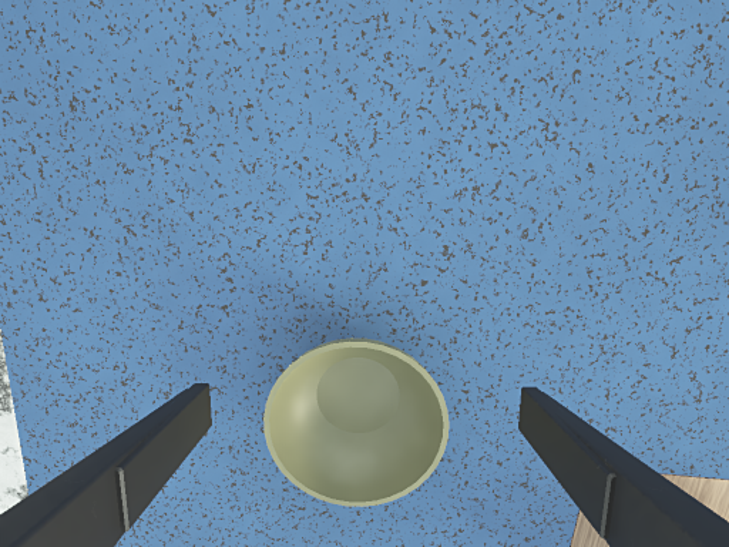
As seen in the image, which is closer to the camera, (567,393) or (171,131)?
(171,131)

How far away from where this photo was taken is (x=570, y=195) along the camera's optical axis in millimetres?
172

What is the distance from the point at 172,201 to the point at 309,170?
80 mm

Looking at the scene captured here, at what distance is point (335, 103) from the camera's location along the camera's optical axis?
0.17 meters

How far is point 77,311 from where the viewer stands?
190mm

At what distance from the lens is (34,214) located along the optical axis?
179mm

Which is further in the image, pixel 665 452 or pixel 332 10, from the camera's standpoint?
pixel 665 452

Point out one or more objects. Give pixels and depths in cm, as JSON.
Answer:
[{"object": "bowl", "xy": [356, 422], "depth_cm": 19.6}]

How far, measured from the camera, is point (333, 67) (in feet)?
0.53

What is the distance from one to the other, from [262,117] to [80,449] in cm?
24.6

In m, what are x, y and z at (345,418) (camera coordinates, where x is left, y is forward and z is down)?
(0.012, 0.196, 0.091)

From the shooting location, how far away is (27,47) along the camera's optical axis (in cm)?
16.3

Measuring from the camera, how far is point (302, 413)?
18.9 centimetres

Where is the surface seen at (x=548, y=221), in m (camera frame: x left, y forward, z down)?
(-0.104, 0.175, -0.029)

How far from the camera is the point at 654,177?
0.556 ft

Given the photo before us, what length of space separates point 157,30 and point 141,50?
13mm

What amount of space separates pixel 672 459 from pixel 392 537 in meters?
0.19
